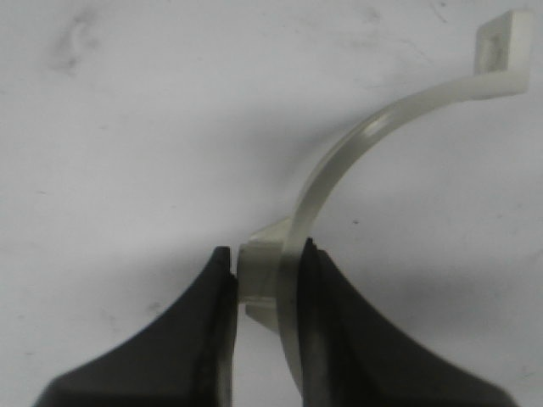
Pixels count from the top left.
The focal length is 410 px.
From this vantage point, how far off is the spot at pixel <81, 199>, in cm?
18.4 cm
Looking at this photo, is the spot at pixel <211, 182> or the spot at pixel <166, 374> farther from where the picture was taken?
the spot at pixel <211, 182>
What is the depth value of the spot at pixel <439, 59>, in cm?
18.8 cm
Using depth, how far is the spot at pixel <211, 182> from the spot at pixel <439, 59>, in cm?
11.6 cm
